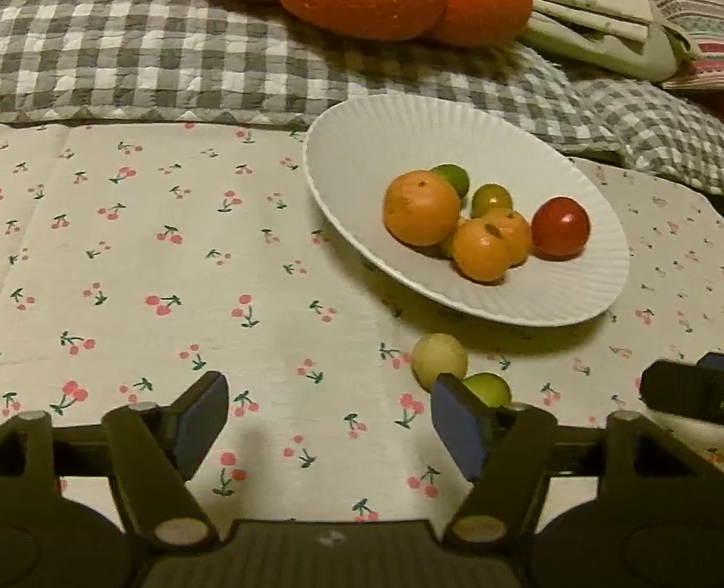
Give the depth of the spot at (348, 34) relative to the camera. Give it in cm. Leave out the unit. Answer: 33.5
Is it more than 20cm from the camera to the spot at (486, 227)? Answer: Yep.
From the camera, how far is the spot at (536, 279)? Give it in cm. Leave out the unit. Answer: 27.7
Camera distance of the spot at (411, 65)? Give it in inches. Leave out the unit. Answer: 14.9
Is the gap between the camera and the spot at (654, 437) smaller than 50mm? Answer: Nope.
